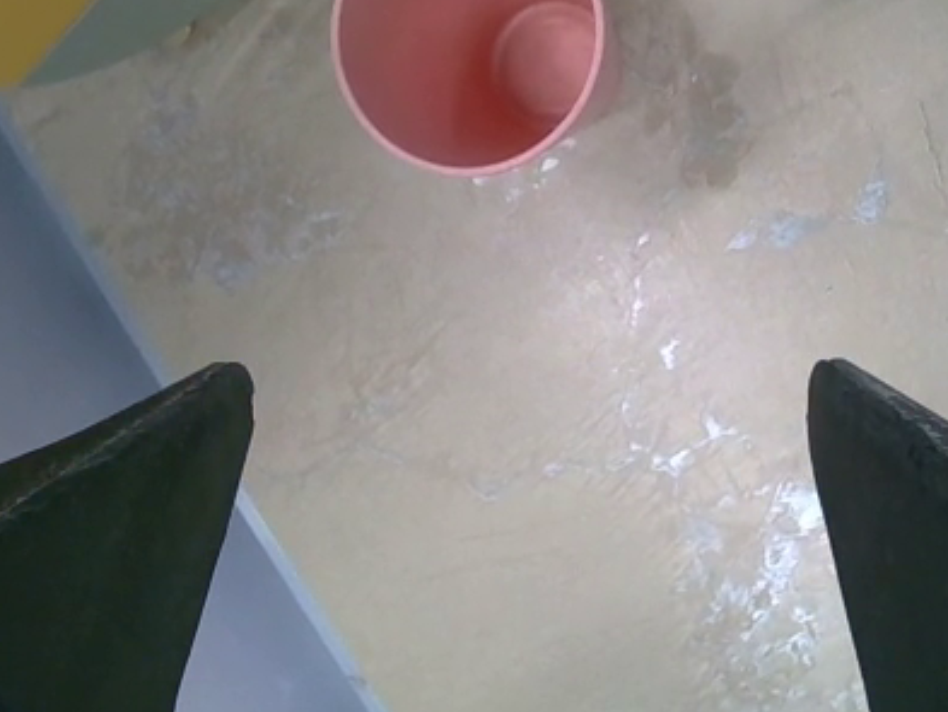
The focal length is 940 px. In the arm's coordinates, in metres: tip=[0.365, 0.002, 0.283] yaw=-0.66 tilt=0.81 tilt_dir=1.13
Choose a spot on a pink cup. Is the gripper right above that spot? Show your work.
Pink cup: pixel (474, 47)
Spot straight below the gripper: (690, 256)
Offset right in the image ~ -0.089 m
Offset up in the image ~ 0.088 m
Image right, in the arm's axes = (cos(yaw), sin(yaw)) = (cos(-0.66), sin(-0.66)) = (0.790, -0.613)
Image up, in the arm's axes = (-sin(yaw), cos(yaw)) = (0.613, 0.790)
Move = offset right * image right + offset up * image up = -0.089 * (0.790, -0.613) + 0.088 * (0.613, 0.790) = (-0.016, 0.124) m
Goal = tip + move = (0.365, 0.002) + (-0.016, 0.124) = (0.349, 0.126) m
Distance to move = sqrt((-0.016)**2 + 0.124**2) = 0.125 m
Lined up (within 0.02 m)? 0.125 >= 0.02, so no
